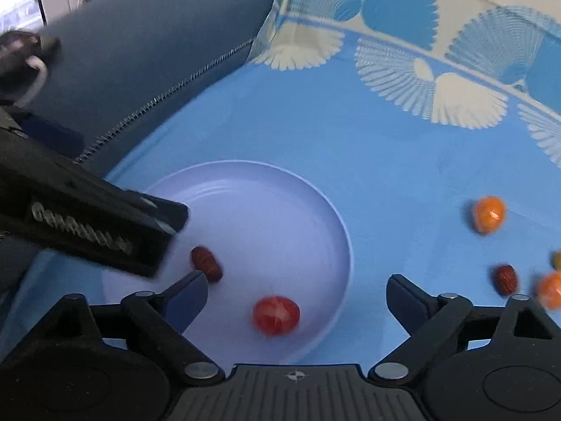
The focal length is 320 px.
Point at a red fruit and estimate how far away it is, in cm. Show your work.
Position in the image: (274, 314)
Endpoints: (252, 315), (299, 315)
Apparent size = 299 - 252 = 47 px
Physical size ≈ 3.3 cm
Depth = focal length × physical size / apparent size = 320 × 3.3 / 47 = 22.5 cm
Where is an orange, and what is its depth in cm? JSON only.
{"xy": [490, 210], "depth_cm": 28.5}
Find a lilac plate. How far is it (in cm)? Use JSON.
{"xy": [277, 236], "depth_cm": 28.0}
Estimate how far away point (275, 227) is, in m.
0.285
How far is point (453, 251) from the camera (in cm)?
28.2
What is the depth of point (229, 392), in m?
0.051
